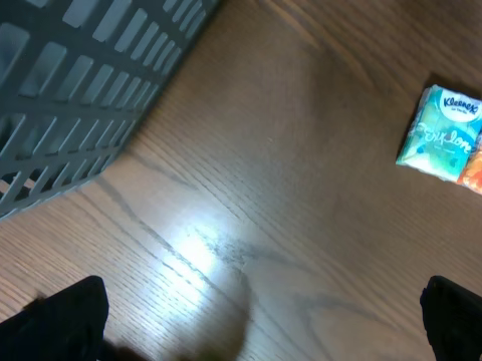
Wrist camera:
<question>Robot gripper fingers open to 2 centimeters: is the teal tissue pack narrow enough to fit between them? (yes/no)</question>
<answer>No.</answer>
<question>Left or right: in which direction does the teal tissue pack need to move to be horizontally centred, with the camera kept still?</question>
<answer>left</answer>
